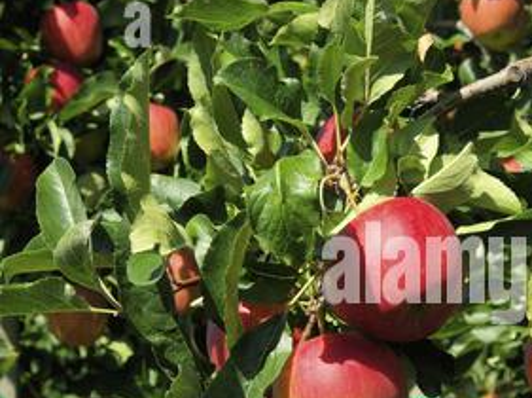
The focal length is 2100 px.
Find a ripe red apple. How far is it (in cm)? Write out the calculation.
Position in the image: (387, 266)
Edges: (381, 338), (417, 199)
Apparent size = sqrt((417 - 381)^2 + (338 - 199)^2) = 144 px
Real size ≈ 7.6 cm
Depth = focal length * real size / apparent size = 2100 * 7.6 / 144 = 110.8 cm
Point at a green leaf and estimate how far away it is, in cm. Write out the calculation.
Position in the image: (131, 135)
Edges: (131, 215), (142, 54)
Apparent size = sqrt((142 - 131)^2 + (215 - 54)^2) = 161 px
Real size ≈ 9.1 cm
Depth = focal length * real size / apparent size = 2100 * 9.1 / 161 = 118.7 cm
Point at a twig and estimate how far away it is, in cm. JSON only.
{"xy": [514, 74], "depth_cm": 125.2}
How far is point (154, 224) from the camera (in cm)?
117.2
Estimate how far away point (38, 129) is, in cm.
170.8
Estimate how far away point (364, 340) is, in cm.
118.0
